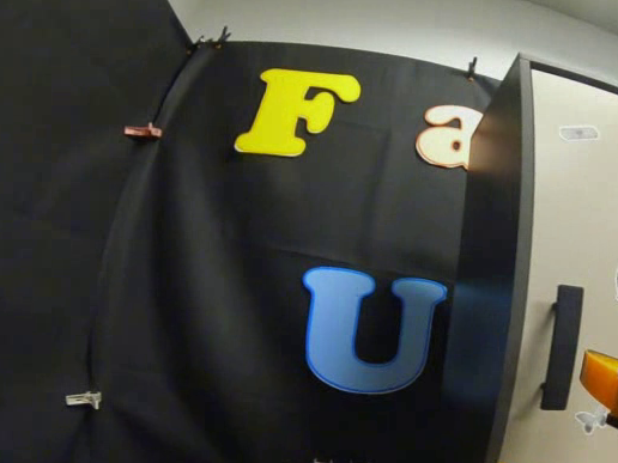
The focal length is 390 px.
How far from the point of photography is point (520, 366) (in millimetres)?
331

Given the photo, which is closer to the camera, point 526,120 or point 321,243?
point 526,120

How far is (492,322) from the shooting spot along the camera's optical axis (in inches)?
16.00

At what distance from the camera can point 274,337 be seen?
2.659ft

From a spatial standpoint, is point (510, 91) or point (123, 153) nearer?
point (510, 91)

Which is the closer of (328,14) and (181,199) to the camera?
(181,199)

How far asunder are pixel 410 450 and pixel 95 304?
815 mm

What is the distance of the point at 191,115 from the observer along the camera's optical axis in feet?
3.03

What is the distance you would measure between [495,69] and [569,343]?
110.5 cm

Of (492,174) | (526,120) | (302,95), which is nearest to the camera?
(526,120)

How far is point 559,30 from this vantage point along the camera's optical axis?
1062mm

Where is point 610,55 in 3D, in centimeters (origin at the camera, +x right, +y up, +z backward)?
(106.1, 85.4, -98.7)

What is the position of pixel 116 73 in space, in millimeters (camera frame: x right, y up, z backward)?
(-442, 408, -706)

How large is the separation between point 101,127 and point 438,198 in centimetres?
80.6

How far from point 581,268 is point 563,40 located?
4.268 feet

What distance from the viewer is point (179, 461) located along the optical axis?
75.2cm

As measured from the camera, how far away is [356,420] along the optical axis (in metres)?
0.75

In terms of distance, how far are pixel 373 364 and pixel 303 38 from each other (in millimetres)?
1050

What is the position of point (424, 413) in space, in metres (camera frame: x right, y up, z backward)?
(0.248, -0.464, -0.739)

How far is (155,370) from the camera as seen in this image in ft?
2.60

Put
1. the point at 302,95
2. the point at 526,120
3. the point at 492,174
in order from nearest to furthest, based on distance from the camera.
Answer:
1. the point at 526,120
2. the point at 492,174
3. the point at 302,95

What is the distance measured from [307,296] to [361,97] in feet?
2.00

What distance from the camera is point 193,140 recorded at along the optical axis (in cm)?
90.4
